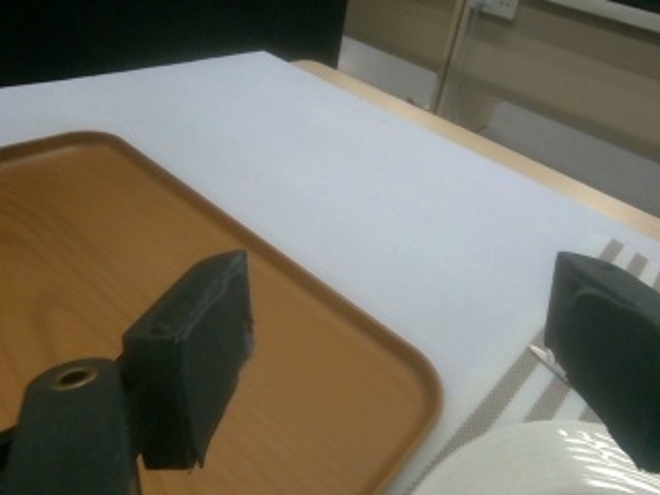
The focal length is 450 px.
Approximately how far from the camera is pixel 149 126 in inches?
17.75

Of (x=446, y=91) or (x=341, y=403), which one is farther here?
(x=446, y=91)

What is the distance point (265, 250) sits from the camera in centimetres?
31.8

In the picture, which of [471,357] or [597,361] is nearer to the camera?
[597,361]

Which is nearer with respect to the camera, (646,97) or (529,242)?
(529,242)

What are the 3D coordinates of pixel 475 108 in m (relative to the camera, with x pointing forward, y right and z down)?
(1.663, 0.552, -0.528)

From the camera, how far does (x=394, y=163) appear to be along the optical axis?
17.95 inches

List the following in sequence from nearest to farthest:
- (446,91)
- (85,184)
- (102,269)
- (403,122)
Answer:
(102,269) → (85,184) → (403,122) → (446,91)

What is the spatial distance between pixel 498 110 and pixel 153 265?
1681 mm

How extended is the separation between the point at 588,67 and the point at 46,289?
5.221ft

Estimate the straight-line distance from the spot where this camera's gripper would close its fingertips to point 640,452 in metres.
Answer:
0.061

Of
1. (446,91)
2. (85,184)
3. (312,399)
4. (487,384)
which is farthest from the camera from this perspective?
(446,91)

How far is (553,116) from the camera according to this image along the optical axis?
59.69 inches

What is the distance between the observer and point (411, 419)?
233 mm

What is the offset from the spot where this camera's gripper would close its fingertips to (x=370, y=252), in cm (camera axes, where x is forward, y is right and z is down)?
(23.2, 1.5, -0.3)

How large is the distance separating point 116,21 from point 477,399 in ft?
2.604

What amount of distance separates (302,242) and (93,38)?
61.7 cm

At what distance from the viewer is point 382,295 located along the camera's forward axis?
308mm

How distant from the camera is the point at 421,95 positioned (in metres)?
1.781

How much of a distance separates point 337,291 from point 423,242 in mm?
108

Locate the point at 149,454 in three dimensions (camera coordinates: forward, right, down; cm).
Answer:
(6.5, -2.5, 2.9)

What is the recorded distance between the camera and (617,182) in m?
1.528

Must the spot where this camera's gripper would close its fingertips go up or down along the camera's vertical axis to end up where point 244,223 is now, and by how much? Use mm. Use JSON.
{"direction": "up", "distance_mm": 25}

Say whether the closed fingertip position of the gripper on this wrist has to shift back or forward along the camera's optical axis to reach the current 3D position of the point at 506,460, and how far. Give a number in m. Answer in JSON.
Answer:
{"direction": "forward", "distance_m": 0.081}

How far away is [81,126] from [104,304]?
9.53 inches

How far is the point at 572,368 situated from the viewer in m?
0.082

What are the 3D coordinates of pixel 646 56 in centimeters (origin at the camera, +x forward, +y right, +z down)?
(126.3, 94.0, -56.7)
